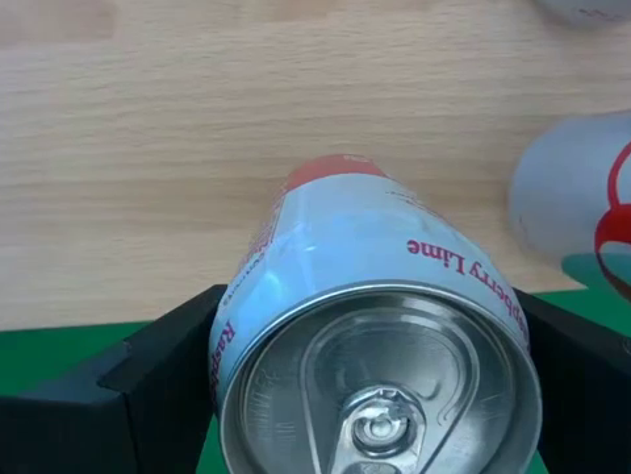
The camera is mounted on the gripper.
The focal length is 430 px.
i need the depth for the spot at (447, 134)
=> 191 millimetres.
Tell me if the spot at (590, 30) is beyond 270 millimetres from the camera.
=> No.
the spot at (493, 427) further than 200 millimetres from cam
=> No.
How far does the camera sit from the spot at (276, 277)?
=> 80 millimetres.
Estimate the real-world distance between the spot at (447, 134) and the spot at (405, 131).
=> 19 millimetres.
